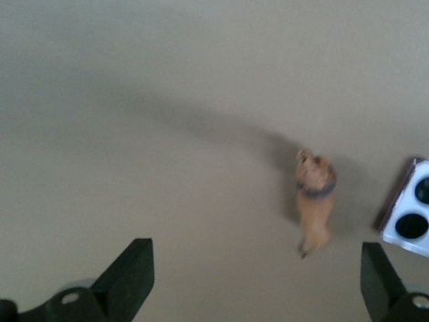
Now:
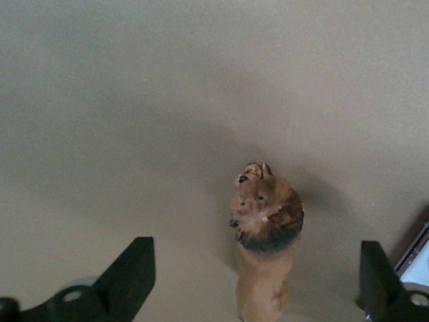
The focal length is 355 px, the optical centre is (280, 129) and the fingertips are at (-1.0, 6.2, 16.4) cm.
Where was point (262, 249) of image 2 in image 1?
[316, 197]
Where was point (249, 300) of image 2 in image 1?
[311, 229]
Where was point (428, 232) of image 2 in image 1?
[410, 175]
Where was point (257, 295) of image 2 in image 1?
[316, 225]
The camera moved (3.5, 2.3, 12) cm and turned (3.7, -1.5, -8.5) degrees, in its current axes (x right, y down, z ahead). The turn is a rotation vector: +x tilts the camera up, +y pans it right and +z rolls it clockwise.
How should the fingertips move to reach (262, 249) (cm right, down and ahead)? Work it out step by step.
In image 1: (316, 197)
Lens distortion: small
Without the rotation = (316, 197) rotated by (-3.7, 1.5, 8.5) degrees = (314, 227)
Shift in x = 314 - 262 = 52 px
Pixels from centre = 314 - 280 = 34 px
Depth = (focal length * move right - pixels from centre * move ahead) / shift = (355 * 3.5 - 34 * 12) / 52 = (1242.5 - 408) / 52 = 834.5 / 52 = 16.0 cm
Right of the camera = (x - centre x) * depth / focal length = (262 - 280) * 16.0 / 355 = -0.8 cm
Down from the camera = (y - centre y) * depth / focal length = (249 - 129) * 16.0 / 355 = 5.4 cm
Offset = (right, down, depth) - fingertips = (-0.8, 5.4, 16.0) - (-1.0, 6.2, 16.4) = (0.2, -0.8, -0.4) cm
Between the fingers? yes
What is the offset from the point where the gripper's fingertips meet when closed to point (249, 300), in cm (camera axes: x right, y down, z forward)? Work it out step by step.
In image 1: (311, 229)
Lens distortion: small
Without the rotation = (311, 229) rotated by (-3.7, 1.5, 8.5) degrees = (304, 259)
Shift in x = 304 - 249 = 55 px
Pixels from centre = 304 - 280 = 24 px
Depth = (focal length * move right - pixels from centre * move ahead) / shift = (355 * 3.5 - 24 * 12) / 55 = (1242.5 - 288) / 55 = 954.5 / 55 = 17.4 cm
Right of the camera = (x - centre x) * depth / focal length = (249 - 280) * 17.4 / 355 = -1.5 cm
Down from the camera = (y - centre y) * depth / focal length = (300 - 129) * 17.4 / 355 = 8.4 cm
Offset = (right, down, depth) - fingertips = (-1.5, 8.4, 17.4) - (-1.0, 6.2, 16.4) = (-0.5, 2.2, 1.0) cm
Between the fingers? no
